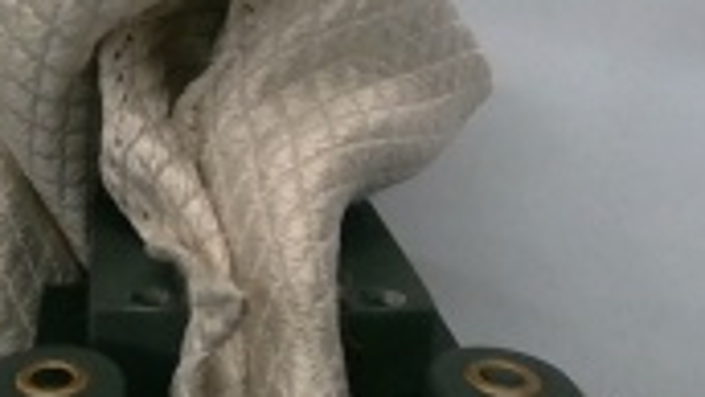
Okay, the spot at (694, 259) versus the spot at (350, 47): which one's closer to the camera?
spot at (350, 47)
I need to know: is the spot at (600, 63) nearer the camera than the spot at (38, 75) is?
nope
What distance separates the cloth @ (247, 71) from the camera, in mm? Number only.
87
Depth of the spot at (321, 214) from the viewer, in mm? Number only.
84
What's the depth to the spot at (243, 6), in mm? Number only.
87
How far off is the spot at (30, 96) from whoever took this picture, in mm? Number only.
85
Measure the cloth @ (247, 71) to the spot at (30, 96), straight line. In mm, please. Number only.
22
